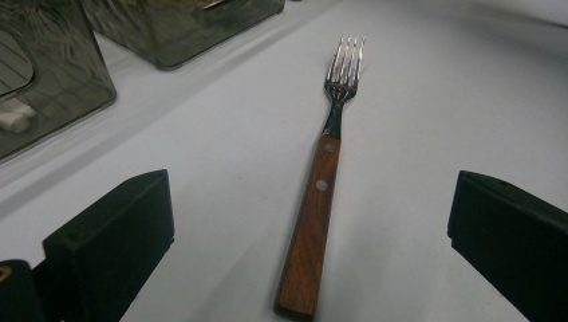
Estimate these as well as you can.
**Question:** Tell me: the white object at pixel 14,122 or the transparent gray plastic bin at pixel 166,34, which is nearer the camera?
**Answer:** The white object

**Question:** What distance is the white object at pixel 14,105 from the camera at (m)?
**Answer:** 0.138 m

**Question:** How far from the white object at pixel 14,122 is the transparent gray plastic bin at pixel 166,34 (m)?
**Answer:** 0.097 m

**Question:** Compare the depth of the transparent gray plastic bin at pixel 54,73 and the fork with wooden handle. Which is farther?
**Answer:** The transparent gray plastic bin

